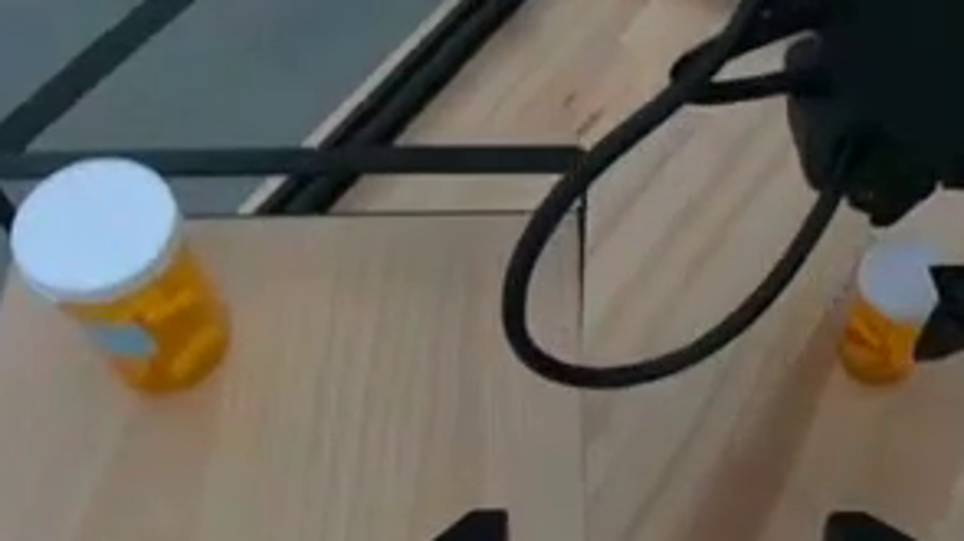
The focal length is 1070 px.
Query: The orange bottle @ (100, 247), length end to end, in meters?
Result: roughly 0.075 meters
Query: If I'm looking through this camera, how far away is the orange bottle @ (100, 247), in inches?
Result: roughly 11.3 inches
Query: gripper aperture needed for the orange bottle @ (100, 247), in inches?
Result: roughly 1.6 inches
